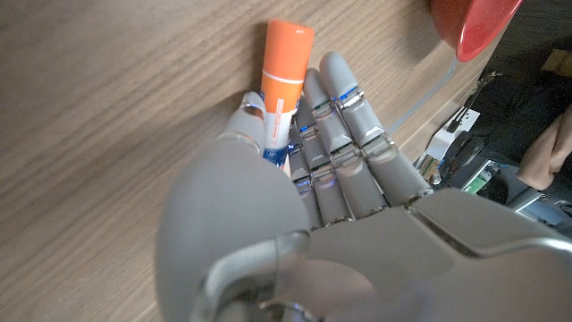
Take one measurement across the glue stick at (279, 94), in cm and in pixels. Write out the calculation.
Actual span ≈ 2.3 cm
Edges: (261, 90), (299, 99)
Span in the image = √((299 − 261)² + (99 − 90)²) = 39 px
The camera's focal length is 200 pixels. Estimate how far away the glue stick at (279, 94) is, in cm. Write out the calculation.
Depth = focal length × actual span / span in the image = 200 × 2.3 / 39 = 11.8 cm
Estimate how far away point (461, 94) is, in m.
0.498
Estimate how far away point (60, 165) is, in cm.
10.0
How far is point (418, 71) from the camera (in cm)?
28.6
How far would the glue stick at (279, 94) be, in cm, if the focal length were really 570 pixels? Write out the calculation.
Depth = focal length × actual span / span in the image = 570 × 2.3 / 39 = 33.6 cm
